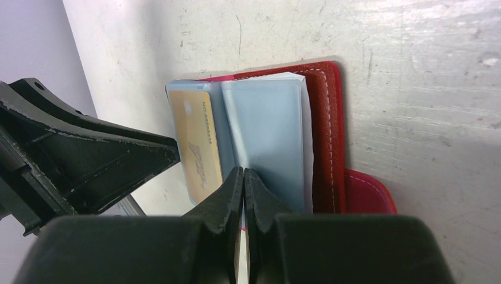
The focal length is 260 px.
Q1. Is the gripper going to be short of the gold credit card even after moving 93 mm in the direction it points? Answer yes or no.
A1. no

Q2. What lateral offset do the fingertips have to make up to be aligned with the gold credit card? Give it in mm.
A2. left 33

